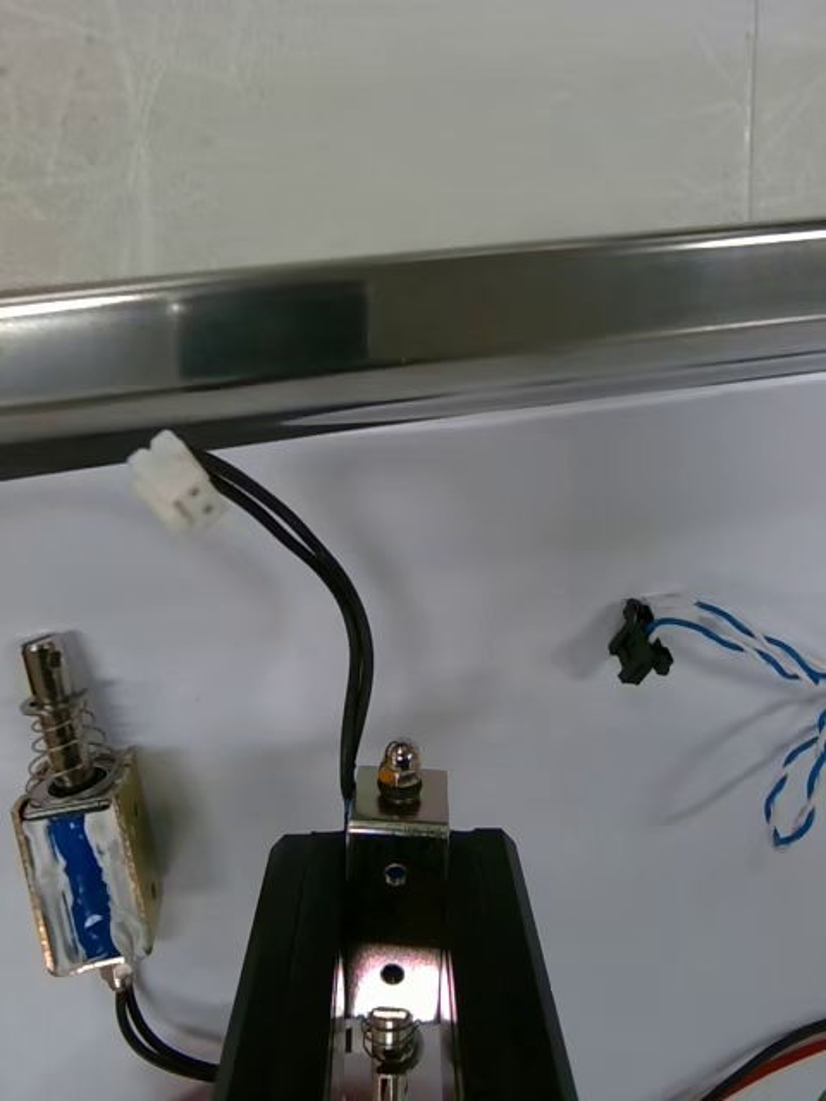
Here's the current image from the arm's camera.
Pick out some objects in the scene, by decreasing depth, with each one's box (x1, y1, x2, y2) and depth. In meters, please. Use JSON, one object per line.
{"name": "blue and white wire", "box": [649, 600, 826, 848], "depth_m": 0.130}
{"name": "blue and white wire", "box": [647, 592, 826, 683], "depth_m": 0.123}
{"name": "metal solenoid", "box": [12, 633, 160, 975], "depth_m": 0.100}

